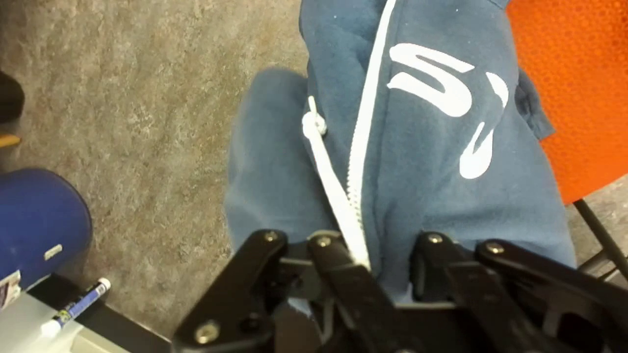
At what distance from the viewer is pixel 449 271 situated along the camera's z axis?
10.1cm

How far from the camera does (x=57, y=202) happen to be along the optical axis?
1.470 m

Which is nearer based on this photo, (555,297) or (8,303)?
(555,297)

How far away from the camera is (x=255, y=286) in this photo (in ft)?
0.330

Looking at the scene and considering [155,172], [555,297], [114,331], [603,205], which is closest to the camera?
[555,297]

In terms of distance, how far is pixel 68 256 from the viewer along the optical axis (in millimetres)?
1545

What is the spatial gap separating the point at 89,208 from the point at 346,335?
183.1 cm

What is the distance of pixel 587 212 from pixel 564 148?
1.140 ft

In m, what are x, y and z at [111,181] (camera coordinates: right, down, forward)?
(-0.874, 0.014, 1.537)

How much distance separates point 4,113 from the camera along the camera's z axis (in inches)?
57.12

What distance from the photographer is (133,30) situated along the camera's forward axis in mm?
1306

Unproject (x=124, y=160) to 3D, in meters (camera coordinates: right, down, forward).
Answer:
(-0.796, -0.072, 1.493)

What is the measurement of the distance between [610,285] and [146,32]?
149.3cm

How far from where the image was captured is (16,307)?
60.08 inches

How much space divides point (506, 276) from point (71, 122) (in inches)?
68.94

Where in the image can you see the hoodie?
[436,141]

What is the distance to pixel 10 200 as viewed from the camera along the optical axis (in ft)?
4.351

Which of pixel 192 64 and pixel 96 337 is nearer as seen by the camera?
pixel 192 64
